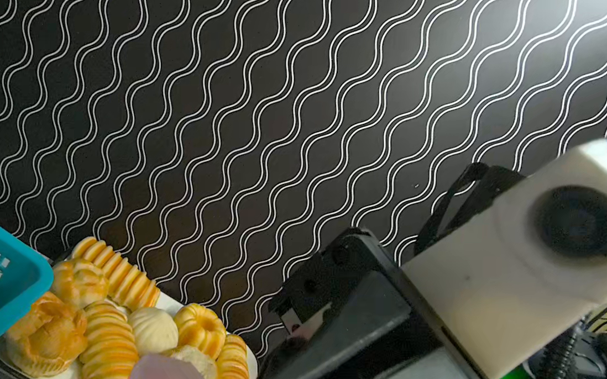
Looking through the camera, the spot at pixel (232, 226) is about fifty-six centimetres away.
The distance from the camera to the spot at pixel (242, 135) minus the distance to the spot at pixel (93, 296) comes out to ten centimetres.
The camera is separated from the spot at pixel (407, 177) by fifty-eight centimetres.
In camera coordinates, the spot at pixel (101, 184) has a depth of fifty-two centimetres.
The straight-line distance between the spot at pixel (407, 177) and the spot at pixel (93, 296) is forty-six centimetres.
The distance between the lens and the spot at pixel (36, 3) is forty-five centimetres.
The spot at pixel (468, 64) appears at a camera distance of fifty-five centimetres.
